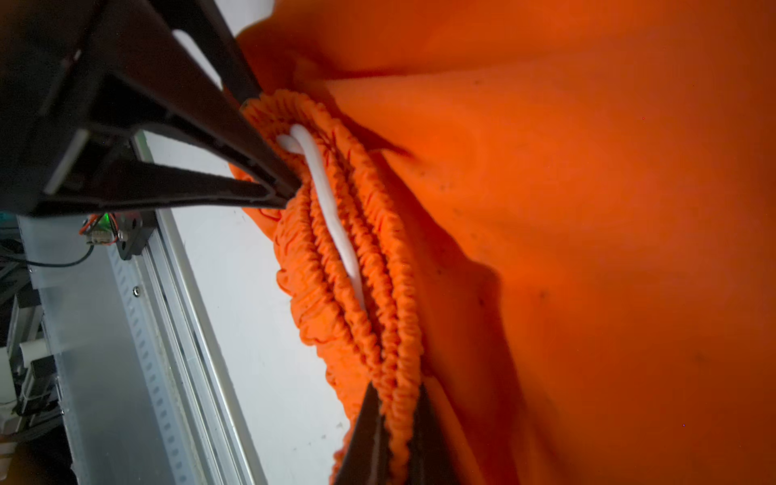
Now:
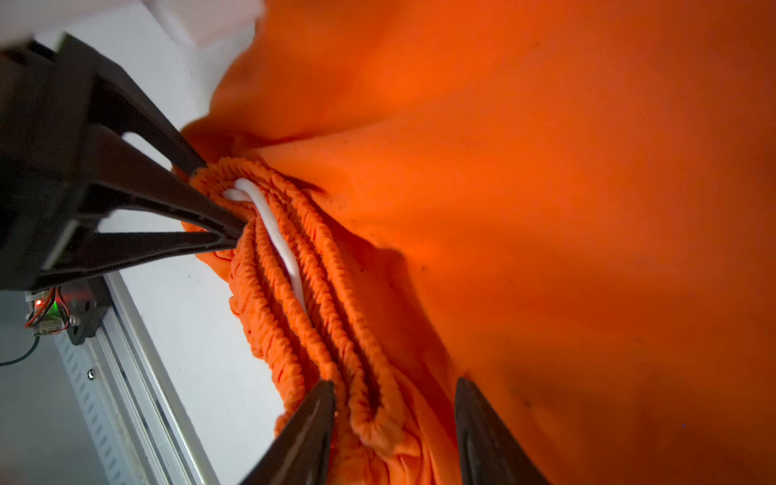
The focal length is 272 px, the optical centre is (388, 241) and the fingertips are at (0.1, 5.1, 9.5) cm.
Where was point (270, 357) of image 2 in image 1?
[328, 358]
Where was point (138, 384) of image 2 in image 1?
[177, 311]
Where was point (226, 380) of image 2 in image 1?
[264, 333]
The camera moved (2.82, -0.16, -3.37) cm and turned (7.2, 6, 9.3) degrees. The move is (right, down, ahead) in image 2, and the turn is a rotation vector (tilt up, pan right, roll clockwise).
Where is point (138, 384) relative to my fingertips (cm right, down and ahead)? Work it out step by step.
Same point in image 1: (177, 311)
Lens distortion: small, but non-square pixels can throw off triangulation
Depth ~ 23.3 cm
Right of the camera ~ -21.5 cm
Down from the camera ~ 11.5 cm
From the fingertips = (right, down, depth) - fingertips = (-21.5, 11.5, 23.3) - (0.1, 5.1, 9.5) = (-21.6, 6.4, 13.8) cm
Between the fingers? no
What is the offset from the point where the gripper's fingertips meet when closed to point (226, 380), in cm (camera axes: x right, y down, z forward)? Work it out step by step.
Same point in image 1: (264, 333)
Lens distortion: small, but non-square pixels can throw off triangulation
Depth ~ 18.7 cm
Right of the camera ~ -11.2 cm
Down from the camera ~ 8.9 cm
From the fingertips = (right, down, depth) - fingertips = (-11.2, 8.9, 18.7) - (0.1, 5.1, 9.5) = (-11.3, 3.8, 9.2) cm
Between the fingers? no
